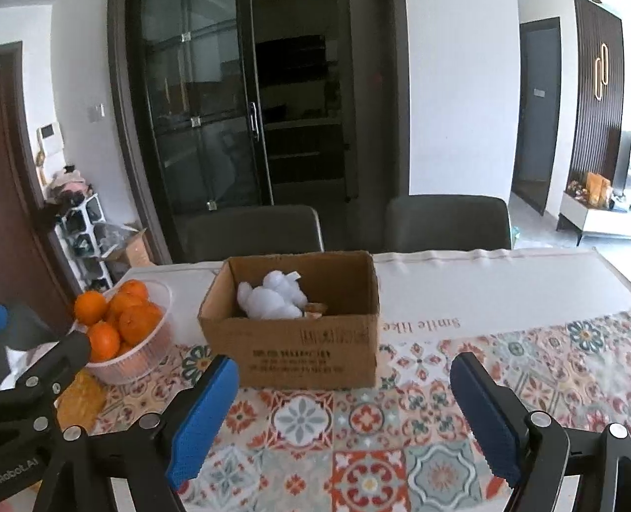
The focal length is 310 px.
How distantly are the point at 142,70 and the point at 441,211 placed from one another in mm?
1689

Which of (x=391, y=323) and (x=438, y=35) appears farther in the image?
(x=438, y=35)

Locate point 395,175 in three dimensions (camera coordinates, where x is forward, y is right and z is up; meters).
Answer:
(1.491, 0.404, 0.419)

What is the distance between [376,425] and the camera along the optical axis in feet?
1.178

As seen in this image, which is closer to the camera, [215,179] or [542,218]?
[215,179]

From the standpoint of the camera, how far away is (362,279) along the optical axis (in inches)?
18.81

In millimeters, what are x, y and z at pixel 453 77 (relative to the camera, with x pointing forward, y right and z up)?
(1137, 615, 844)

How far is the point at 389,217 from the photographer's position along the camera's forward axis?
0.759m

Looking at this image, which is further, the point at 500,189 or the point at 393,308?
the point at 500,189

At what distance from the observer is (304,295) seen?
0.503 meters

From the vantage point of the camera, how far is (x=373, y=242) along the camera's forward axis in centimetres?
190.3

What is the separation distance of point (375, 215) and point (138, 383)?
158.5cm

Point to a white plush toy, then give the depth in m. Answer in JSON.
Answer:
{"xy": [269, 301], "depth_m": 0.424}

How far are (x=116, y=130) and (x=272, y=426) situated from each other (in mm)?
1751

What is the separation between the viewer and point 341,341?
14.11 inches

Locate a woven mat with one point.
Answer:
(82, 399)

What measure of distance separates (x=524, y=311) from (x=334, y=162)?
299.0 cm

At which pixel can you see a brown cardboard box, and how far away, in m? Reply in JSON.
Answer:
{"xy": [298, 353], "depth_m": 0.375}

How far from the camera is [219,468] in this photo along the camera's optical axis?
31.9 centimetres

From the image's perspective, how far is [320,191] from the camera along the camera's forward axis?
10.580 feet
